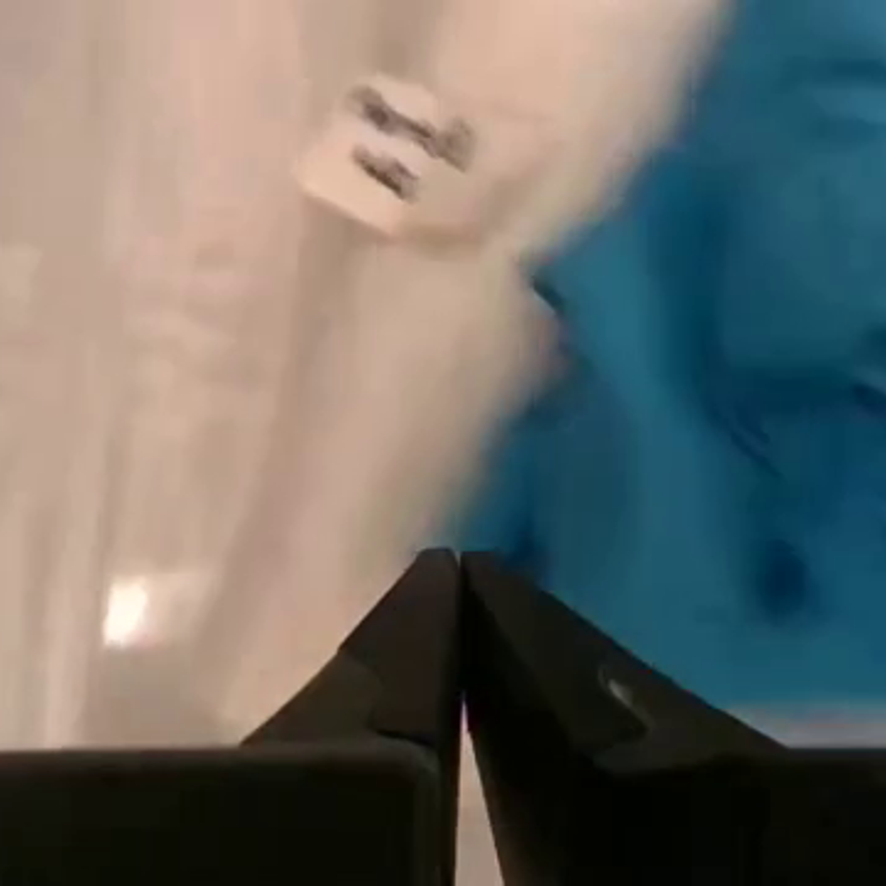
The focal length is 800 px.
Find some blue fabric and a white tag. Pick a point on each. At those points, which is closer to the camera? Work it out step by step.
Blue fabric: pixel (828, 488), depth ≈ 19.7 cm
White tag: pixel (417, 158), depth ≈ 22.7 cm
Comparison: 19.7 < 22.7
Closer: blue fabric
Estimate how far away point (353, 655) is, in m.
0.074
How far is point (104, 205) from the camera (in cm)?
21.3
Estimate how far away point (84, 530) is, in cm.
19.5
